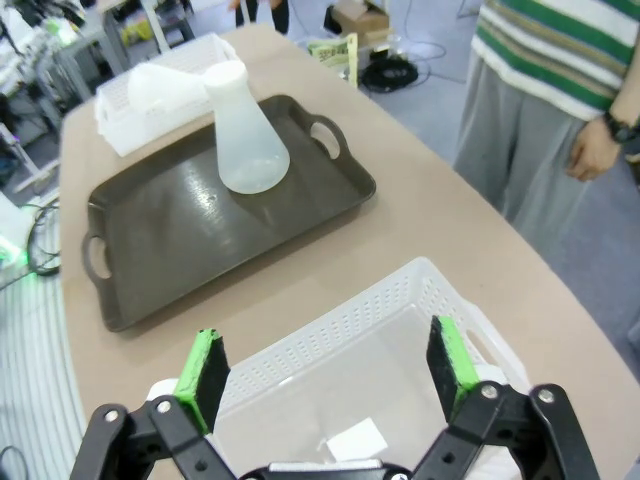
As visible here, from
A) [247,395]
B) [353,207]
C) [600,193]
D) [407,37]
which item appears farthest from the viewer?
[407,37]

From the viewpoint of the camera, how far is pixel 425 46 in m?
2.259

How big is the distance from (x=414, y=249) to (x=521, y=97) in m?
0.431

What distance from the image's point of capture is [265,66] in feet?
2.265

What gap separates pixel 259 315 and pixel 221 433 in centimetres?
14.0

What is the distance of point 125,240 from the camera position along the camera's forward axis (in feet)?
1.592

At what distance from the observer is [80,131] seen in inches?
26.88

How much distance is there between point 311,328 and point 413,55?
7.982 feet

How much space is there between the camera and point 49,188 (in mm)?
1968

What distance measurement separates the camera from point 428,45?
226.5 centimetres

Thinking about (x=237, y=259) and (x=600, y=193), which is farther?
(x=600, y=193)

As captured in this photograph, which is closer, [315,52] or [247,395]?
[247,395]

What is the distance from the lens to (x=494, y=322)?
36.6cm

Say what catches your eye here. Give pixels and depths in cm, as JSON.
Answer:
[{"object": "standing flask", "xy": [245, 135], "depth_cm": 42.7}]

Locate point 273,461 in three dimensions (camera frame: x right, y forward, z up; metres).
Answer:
(-0.048, 0.316, -0.211)

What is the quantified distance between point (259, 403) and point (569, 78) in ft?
2.141

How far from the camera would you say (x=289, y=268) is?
43.3 centimetres

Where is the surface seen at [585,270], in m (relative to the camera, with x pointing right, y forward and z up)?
(1.166, 1.301, -0.095)
